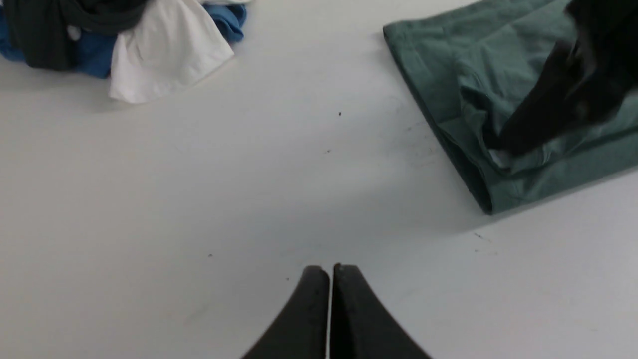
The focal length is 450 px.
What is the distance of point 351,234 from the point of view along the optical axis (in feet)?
1.226

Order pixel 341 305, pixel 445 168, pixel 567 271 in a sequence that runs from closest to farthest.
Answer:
pixel 341 305
pixel 567 271
pixel 445 168

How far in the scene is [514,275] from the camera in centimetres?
33.4

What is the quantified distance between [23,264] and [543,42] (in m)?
0.510

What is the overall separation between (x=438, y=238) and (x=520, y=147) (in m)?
0.096

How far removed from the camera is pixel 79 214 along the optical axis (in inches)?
16.91

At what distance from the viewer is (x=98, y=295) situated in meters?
0.379

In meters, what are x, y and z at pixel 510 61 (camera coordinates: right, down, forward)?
(0.167, -0.110, 0.399)

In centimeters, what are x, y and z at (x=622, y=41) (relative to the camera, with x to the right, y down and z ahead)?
(15.6, -7.4, 23.3)

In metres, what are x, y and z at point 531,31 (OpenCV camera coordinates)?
(0.193, -0.142, 0.416)

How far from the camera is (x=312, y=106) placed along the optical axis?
0.460m

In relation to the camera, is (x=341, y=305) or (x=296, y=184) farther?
(x=296, y=184)

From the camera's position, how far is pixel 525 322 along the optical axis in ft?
1.033

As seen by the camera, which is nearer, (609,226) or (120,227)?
(609,226)

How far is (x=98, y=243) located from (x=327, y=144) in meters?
0.227

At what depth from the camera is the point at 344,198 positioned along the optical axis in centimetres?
39.4

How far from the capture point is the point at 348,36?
51.2cm

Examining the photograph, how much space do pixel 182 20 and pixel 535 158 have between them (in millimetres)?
377

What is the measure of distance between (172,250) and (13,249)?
0.519 ft

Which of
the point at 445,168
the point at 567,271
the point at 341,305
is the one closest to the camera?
the point at 341,305

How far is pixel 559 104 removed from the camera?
26.5cm

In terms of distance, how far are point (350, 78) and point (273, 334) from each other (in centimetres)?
41.9

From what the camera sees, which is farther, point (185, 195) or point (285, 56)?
point (285, 56)
